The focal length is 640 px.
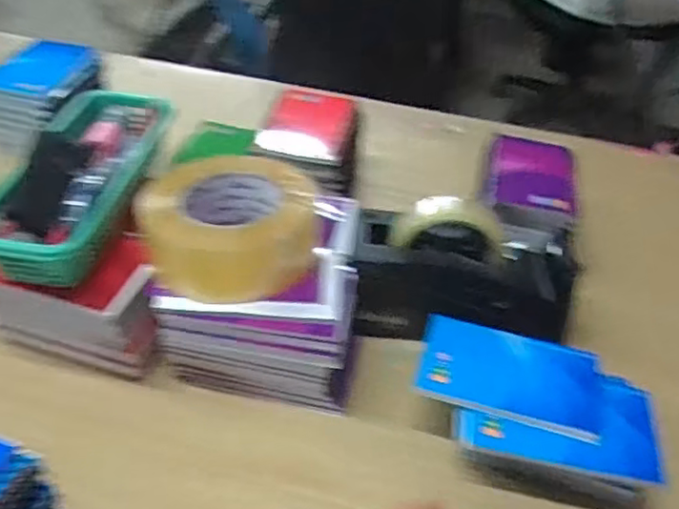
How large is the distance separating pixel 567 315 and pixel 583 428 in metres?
0.135

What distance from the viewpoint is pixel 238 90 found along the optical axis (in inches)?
39.17

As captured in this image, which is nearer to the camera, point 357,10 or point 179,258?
point 179,258

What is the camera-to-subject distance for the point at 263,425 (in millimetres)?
542

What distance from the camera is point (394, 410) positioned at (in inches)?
21.36

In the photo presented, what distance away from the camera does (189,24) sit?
2604 mm

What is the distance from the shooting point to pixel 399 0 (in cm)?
242.1

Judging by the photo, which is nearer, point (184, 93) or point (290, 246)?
point (290, 246)

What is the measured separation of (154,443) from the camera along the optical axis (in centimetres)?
52.4

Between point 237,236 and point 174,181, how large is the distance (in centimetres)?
7.2

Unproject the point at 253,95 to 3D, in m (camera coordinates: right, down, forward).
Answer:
(-0.134, -0.246, 0.998)

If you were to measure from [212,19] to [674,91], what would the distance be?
1.834 metres

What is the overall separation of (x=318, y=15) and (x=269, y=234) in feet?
7.315

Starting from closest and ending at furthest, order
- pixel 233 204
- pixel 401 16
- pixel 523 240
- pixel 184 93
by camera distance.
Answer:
pixel 233 204 → pixel 523 240 → pixel 184 93 → pixel 401 16

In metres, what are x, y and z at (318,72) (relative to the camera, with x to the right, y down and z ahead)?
(-0.084, -0.744, 2.633)

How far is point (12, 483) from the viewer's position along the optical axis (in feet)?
1.089

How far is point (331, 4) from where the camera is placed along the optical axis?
8.146ft

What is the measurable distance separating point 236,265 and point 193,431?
16.1 centimetres

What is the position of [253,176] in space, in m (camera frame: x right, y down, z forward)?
(-0.071, -0.064, 0.530)

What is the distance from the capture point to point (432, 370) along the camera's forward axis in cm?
48.7

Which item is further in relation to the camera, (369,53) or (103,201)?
(369,53)

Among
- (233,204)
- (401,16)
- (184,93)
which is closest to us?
(233,204)

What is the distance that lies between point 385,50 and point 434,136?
1.712 m
